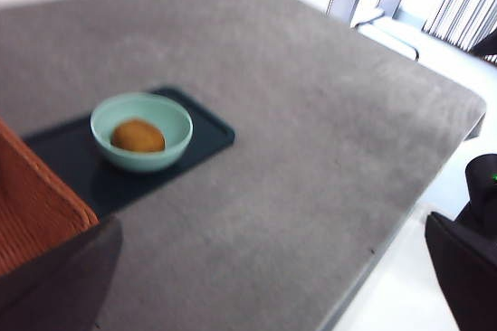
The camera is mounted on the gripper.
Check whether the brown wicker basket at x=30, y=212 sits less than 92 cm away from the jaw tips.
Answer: yep
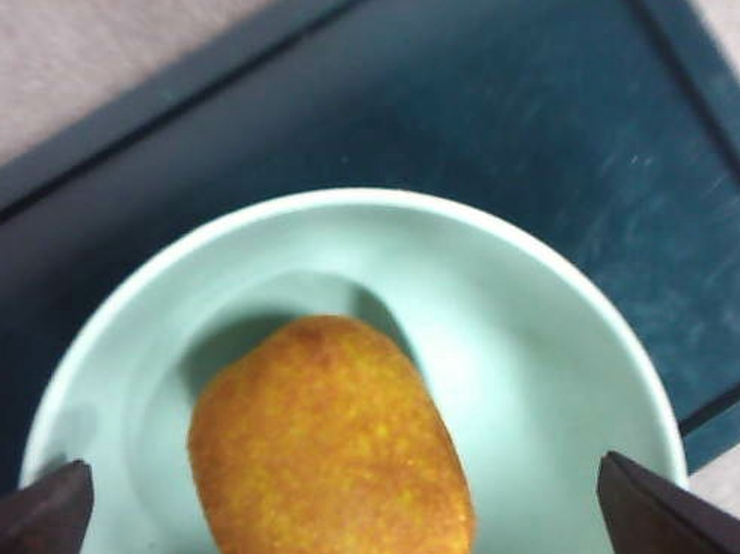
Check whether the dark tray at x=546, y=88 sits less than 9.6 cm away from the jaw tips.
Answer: nope
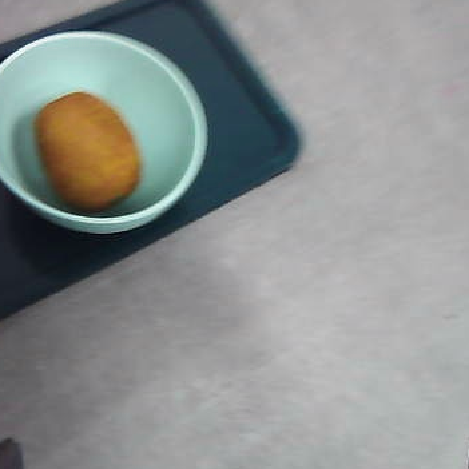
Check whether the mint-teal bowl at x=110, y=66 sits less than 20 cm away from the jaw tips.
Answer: nope
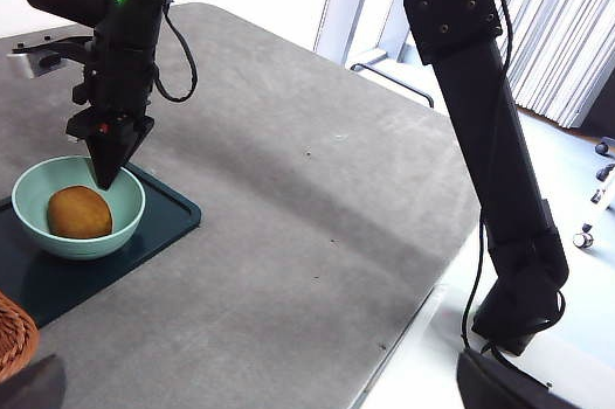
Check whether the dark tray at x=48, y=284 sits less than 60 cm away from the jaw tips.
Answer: yep
